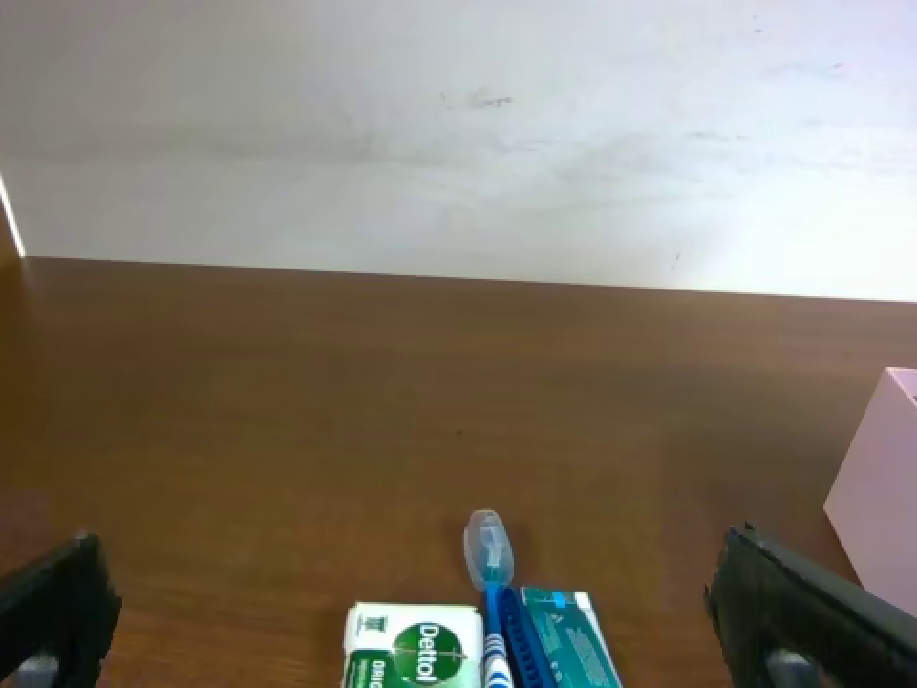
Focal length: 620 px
| tool tip to the blue toothbrush along axis | 15 cm. |
| left/right shift for the blue toothbrush | Right: 3 cm. |
